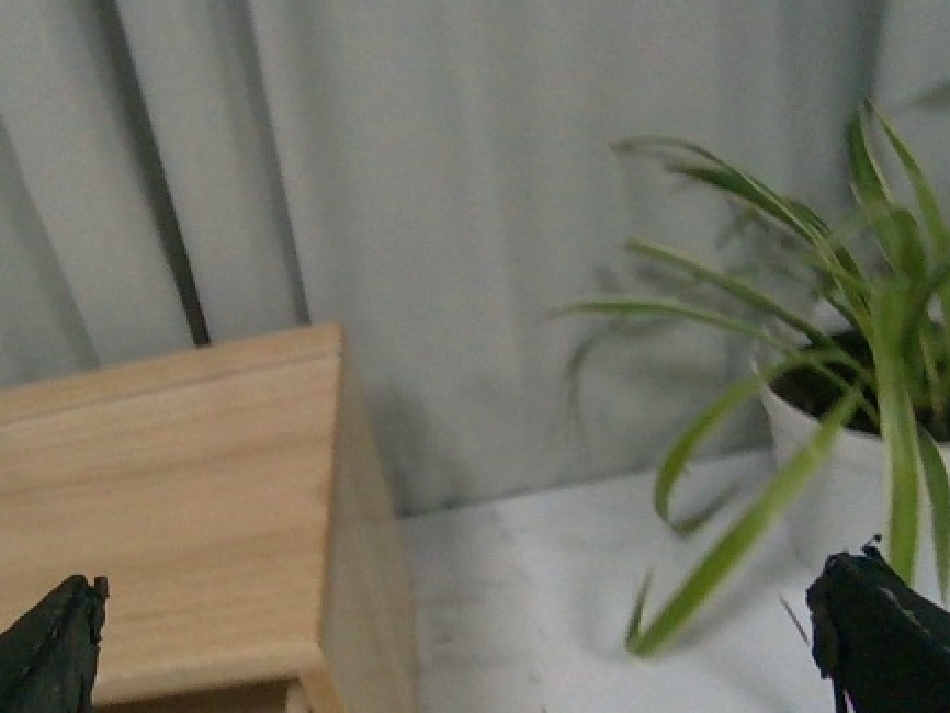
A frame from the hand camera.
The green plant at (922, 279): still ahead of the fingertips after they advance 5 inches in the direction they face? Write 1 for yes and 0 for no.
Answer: 1
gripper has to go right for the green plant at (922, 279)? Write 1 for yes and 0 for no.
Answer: 1
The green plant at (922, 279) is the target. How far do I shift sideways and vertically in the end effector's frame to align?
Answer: 10.9 inches to the right, then 3.9 inches down
